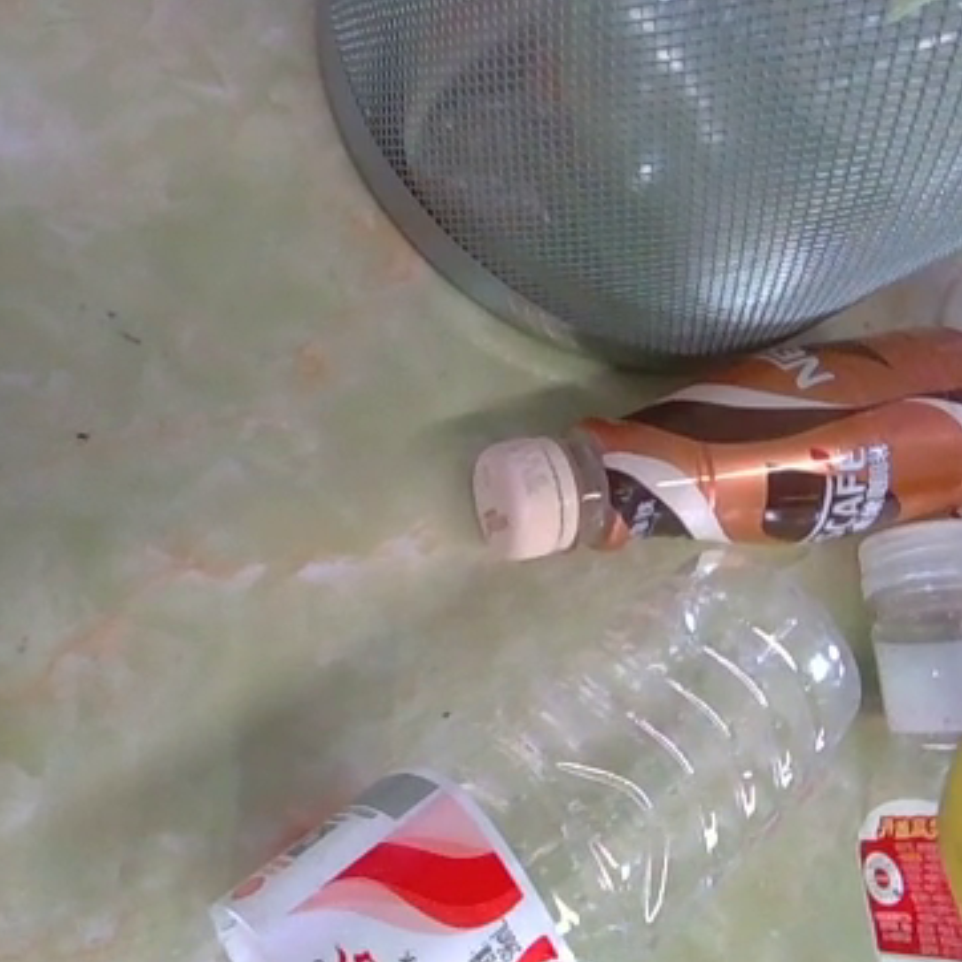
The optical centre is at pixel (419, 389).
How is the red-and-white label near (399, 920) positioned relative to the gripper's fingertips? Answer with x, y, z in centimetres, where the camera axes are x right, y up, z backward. (-0.5, -7.0, -10.0)
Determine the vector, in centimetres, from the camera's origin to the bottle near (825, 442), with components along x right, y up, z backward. (11.1, -1.4, -28.6)
